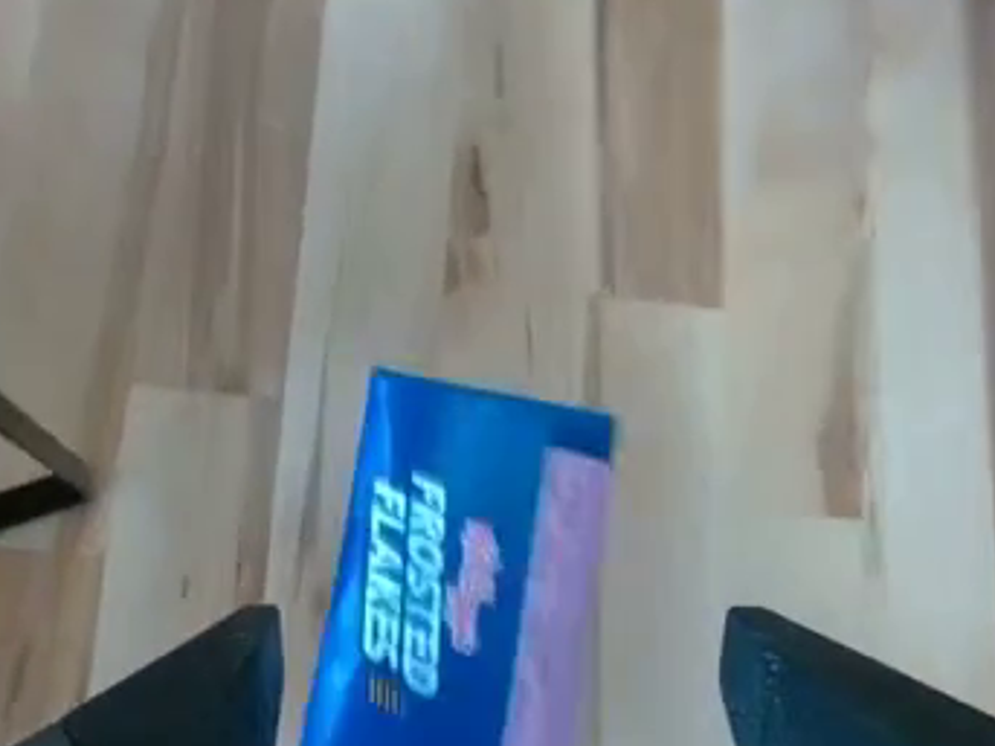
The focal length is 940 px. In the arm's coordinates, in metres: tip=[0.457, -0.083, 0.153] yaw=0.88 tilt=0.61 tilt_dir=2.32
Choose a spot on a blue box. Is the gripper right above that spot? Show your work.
Blue box: at (468, 613)
Spot straight below the gripper: (478, 673)
Error right in the image: about -0.001 m
Error up in the image: about 0.009 m
Image right, in the arm's axes = (cos(yaw), sin(yaw)) = (cos(0.88), sin(0.88)) = (0.637, 0.771)
Image up, in the arm's axes = (-sin(yaw), cos(yaw)) = (-0.771, 0.637)
Move = error right * image right + error up * image up = -0.001 * (0.637, 0.771) + 0.009 * (-0.771, 0.637) = (-0.008, 0.005) m
New position = tip + move = (0.457, -0.083) + (-0.008, 0.005) = (0.449, -0.078) m
Length of the move = sqrt((-0.008)^2 + 0.005^2) = 0.009 m
Lined up (within 0.02 m)? 0.009 < 0.02, so yes
